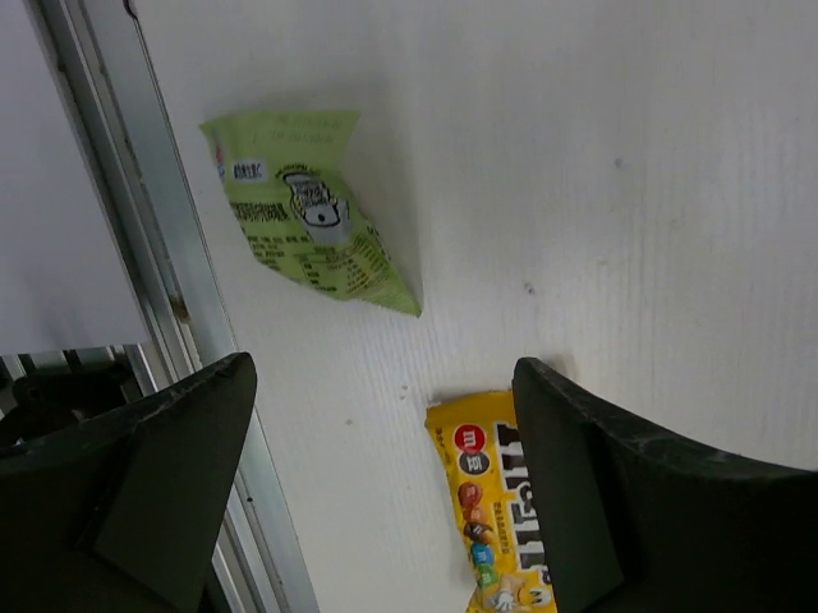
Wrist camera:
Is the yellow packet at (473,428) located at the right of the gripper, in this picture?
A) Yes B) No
A
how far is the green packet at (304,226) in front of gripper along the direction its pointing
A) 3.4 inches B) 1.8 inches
B
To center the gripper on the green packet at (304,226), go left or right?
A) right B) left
B
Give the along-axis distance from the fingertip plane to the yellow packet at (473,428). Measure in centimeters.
1.2 centimeters.
